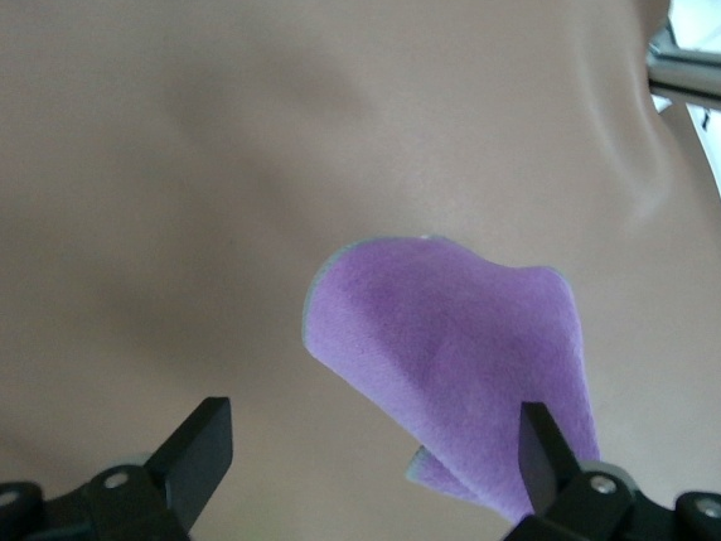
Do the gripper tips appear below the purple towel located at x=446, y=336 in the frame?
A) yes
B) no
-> A
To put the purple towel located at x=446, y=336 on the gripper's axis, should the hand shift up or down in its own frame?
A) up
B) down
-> A
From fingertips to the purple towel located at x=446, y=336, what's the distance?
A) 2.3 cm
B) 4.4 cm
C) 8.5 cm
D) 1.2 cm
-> B
